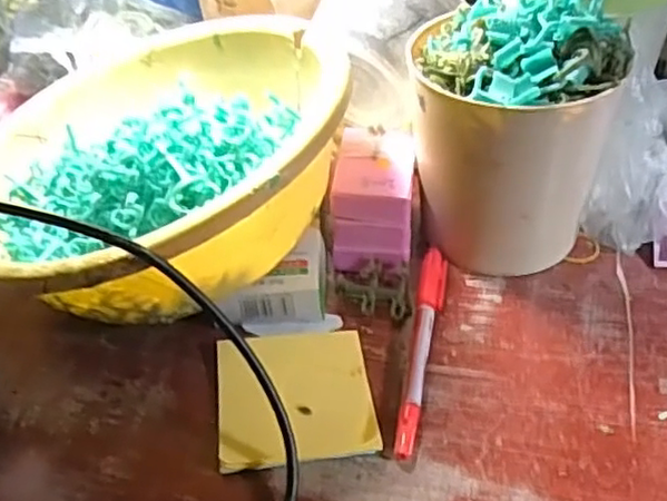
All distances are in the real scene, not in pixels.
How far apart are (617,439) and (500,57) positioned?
0.629ft

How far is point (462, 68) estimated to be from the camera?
363 millimetres

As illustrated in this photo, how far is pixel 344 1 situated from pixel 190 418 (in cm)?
25.7

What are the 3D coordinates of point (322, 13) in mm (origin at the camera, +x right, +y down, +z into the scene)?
(-7, -142, 434)

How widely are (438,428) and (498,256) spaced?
0.112 m

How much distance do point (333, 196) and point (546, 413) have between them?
158 mm

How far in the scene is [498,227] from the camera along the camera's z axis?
0.395m

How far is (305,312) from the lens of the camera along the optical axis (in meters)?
0.391

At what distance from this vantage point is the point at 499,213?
15.23 inches

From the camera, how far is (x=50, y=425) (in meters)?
0.352

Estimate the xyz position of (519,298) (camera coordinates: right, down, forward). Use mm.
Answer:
(105, 27, 409)

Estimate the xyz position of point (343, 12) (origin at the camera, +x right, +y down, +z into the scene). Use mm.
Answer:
(6, -141, 430)

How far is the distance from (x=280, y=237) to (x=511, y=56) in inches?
5.74

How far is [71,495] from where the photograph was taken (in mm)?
324

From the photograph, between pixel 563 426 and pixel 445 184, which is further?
pixel 445 184

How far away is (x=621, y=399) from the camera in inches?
13.87

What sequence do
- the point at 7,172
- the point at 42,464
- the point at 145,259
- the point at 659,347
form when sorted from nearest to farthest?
the point at 145,259 < the point at 42,464 < the point at 659,347 < the point at 7,172

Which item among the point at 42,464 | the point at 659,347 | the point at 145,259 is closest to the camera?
the point at 145,259

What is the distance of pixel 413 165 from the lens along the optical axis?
1.371 feet

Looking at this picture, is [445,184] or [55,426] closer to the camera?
[55,426]

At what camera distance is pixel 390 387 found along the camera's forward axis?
36.7 centimetres

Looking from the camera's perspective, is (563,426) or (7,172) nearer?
(563,426)

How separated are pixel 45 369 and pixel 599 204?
319 millimetres
